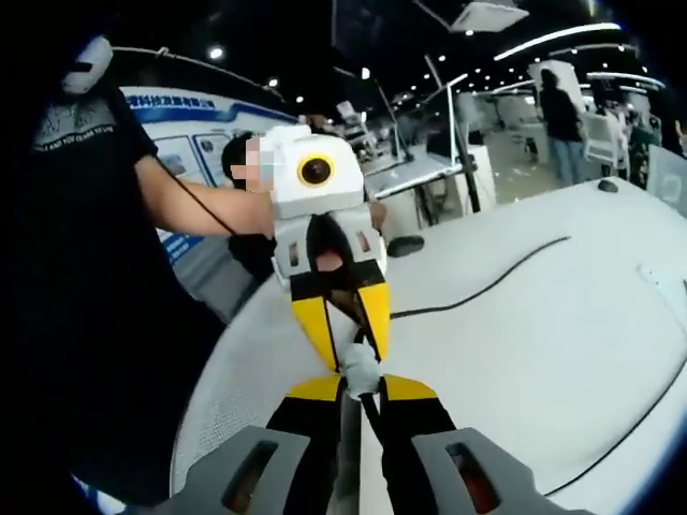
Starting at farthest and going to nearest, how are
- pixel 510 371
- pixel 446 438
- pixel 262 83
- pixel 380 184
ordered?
1. pixel 262 83
2. pixel 380 184
3. pixel 510 371
4. pixel 446 438

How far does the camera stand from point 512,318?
0.280m

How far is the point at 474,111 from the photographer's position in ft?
11.413

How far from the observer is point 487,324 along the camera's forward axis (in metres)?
0.295

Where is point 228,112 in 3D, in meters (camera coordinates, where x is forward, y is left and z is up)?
(1.721, 1.330, 1.633)

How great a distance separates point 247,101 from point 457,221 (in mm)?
2946

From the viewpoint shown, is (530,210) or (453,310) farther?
(530,210)

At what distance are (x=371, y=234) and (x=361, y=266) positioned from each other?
0.109 feet

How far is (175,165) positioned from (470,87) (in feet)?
17.532

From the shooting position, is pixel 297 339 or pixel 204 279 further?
pixel 204 279

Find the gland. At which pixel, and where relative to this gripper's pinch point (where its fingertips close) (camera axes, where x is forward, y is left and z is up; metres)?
[359, 372], offset (-0.017, 0.001, 0.007)

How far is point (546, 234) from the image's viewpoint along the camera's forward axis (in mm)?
387

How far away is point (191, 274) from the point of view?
119.9cm

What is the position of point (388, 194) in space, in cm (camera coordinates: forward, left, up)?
(60.3, -9.5, 19.7)

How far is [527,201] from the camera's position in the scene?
53.7 centimetres

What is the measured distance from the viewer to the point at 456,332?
1.020 feet

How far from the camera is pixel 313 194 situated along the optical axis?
0.554 feet

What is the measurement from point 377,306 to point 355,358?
1.54 inches
